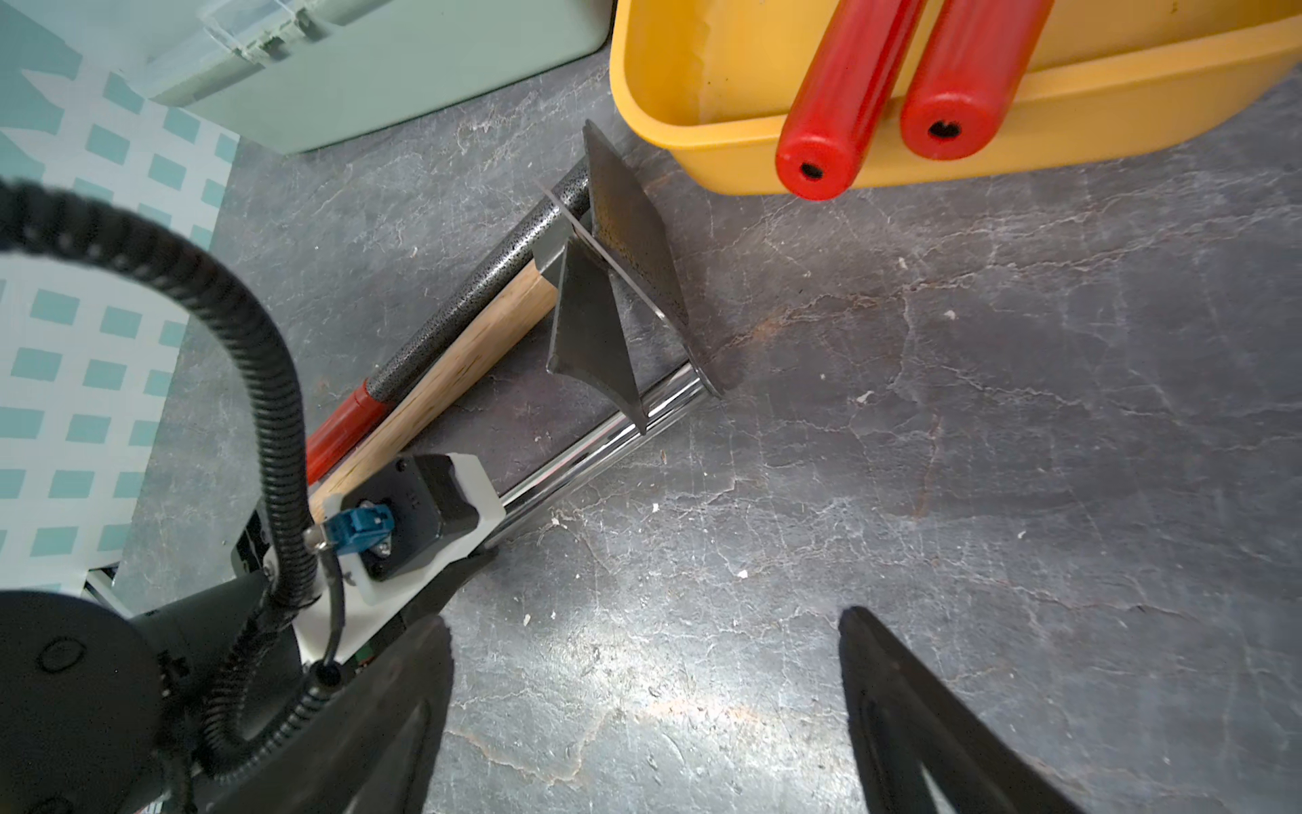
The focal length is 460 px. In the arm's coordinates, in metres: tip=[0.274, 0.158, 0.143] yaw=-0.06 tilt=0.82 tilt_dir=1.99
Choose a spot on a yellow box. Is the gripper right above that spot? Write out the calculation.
Yellow box: pixel (1141, 72)
Going straight down, the gripper lands at: (768, 580)
Gap right in the image ≈ 0.124 m
Gap up in the image ≈ 0.140 m
Image right, in the arm's axes = (cos(yaw), sin(yaw)) = (cos(-0.06), sin(-0.06)) = (0.998, -0.060)
Image up, in the arm's axes = (-sin(yaw), cos(yaw)) = (0.060, 0.998)
Move = gap right * image right + gap up * image up = 0.124 * (0.998, -0.060) + 0.140 * (0.060, 0.998) = (0.132, 0.132) m
New position = tip + move = (0.274, 0.158) + (0.132, 0.132) = (0.406, 0.290) m
Distance to move = sqrt(0.132^2 + 0.132^2) = 0.187 m
Lined up (within 0.02 m)? 0.187 >= 0.02, so no
